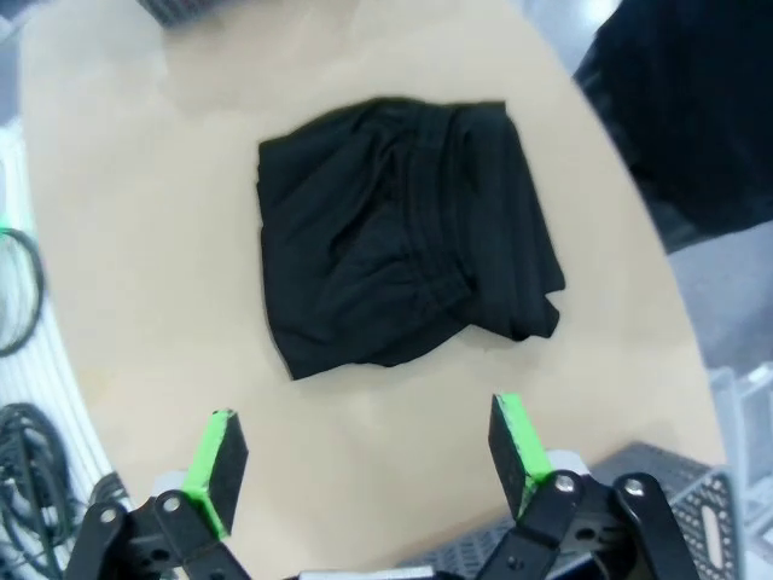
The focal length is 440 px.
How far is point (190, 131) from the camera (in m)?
0.39
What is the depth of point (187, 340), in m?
0.38
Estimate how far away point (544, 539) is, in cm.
7.6
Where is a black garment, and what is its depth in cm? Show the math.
Location: (406, 232)
Edges: (263, 255), (537, 204)
Apparent size = √((537 − 263)² + (255 − 204)²) = 279 px
Real size ≈ 23.7 cm
Depth = focal length × real size / apparent size = 440 × 23.7 / 279 = 37.4 cm
